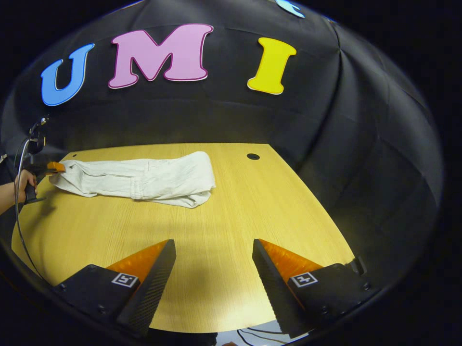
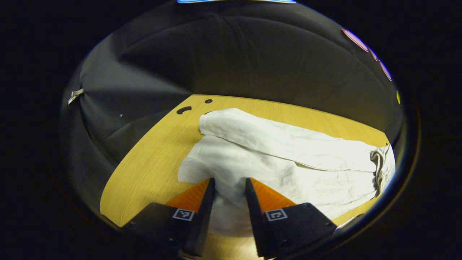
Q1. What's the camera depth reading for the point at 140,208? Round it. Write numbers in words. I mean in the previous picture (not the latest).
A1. thirty-five centimetres

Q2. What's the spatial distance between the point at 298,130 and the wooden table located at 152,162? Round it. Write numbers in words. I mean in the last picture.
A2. thirty centimetres

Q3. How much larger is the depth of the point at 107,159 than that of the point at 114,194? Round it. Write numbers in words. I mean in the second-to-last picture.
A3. fourteen centimetres

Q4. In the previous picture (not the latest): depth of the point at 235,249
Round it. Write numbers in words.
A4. twenty-nine centimetres

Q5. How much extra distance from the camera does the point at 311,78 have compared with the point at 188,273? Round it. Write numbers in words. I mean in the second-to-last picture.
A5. twenty-eight centimetres

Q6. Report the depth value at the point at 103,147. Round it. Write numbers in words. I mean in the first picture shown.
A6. fifty-four centimetres

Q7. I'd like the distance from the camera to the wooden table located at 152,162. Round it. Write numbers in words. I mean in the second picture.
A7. sixteen centimetres

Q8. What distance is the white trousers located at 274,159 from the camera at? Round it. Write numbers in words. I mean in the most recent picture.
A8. sixteen centimetres

